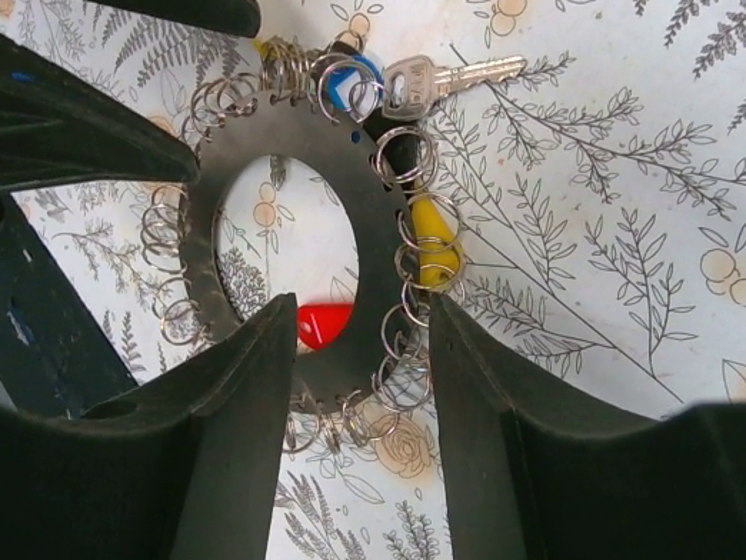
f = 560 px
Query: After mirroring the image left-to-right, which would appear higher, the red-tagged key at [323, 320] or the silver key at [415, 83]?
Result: The silver key
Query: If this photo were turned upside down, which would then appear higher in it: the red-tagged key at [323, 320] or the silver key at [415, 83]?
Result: The red-tagged key
